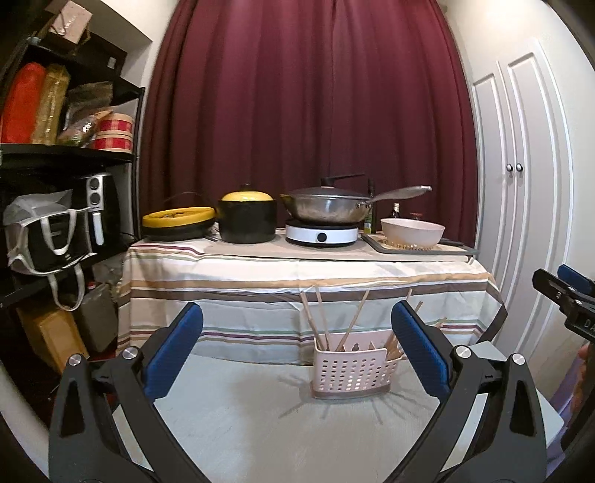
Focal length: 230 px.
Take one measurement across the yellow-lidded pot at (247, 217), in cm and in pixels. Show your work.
Physical size ≈ 20.7 cm
Edges: (217, 214), (276, 214)
Apparent size = 276 - 217 = 59 px
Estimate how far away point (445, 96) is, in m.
0.802
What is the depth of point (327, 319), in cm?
59.7
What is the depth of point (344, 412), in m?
0.363
